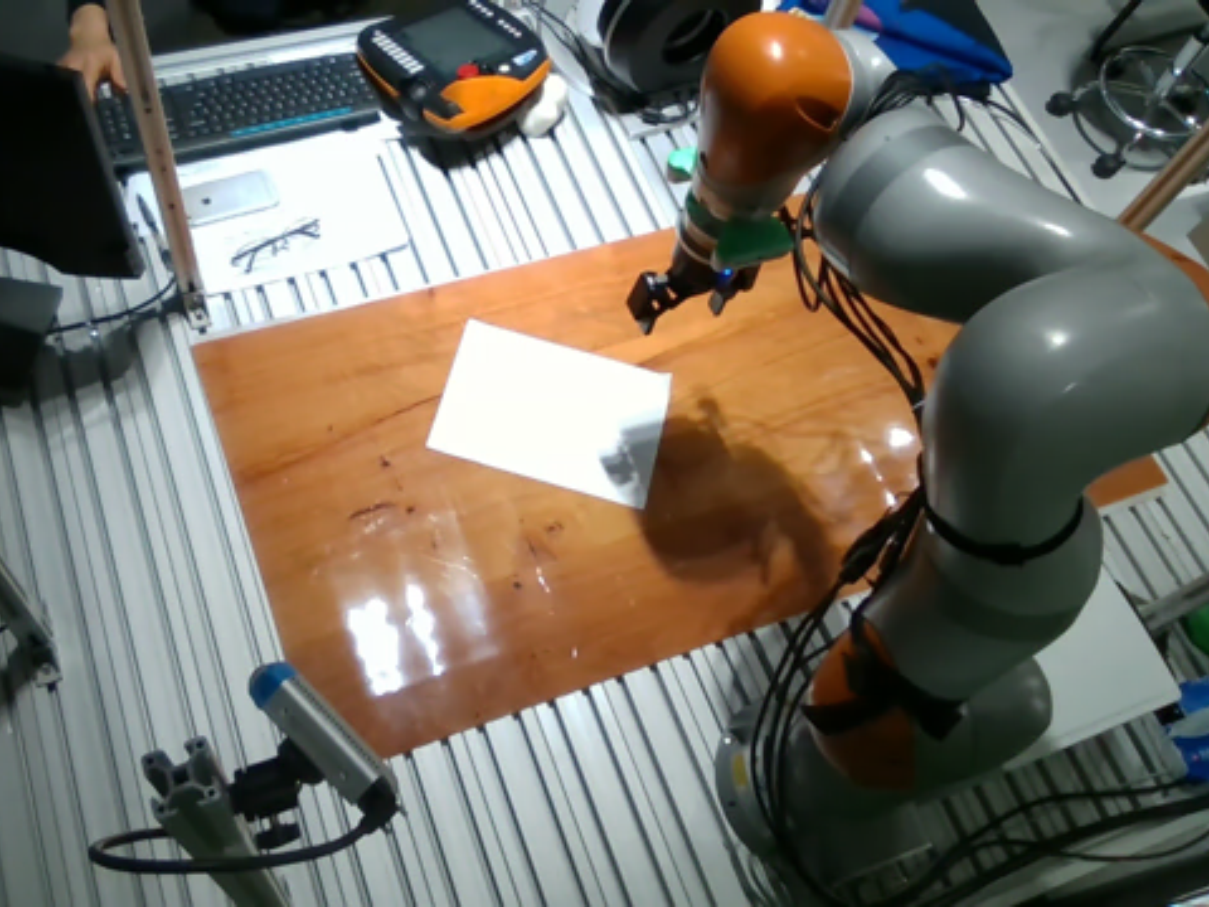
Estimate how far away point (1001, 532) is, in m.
0.781
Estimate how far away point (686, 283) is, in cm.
125.0
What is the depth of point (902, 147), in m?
0.850
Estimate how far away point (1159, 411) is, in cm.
70.9
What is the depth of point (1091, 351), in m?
0.697
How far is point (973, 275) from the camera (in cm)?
82.8
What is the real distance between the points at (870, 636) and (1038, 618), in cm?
13.8
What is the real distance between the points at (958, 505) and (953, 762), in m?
0.281
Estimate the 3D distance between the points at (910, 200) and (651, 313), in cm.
47.1
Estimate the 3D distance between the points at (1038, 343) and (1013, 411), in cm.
4.5
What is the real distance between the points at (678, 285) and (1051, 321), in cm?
56.8
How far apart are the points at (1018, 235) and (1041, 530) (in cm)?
20.8
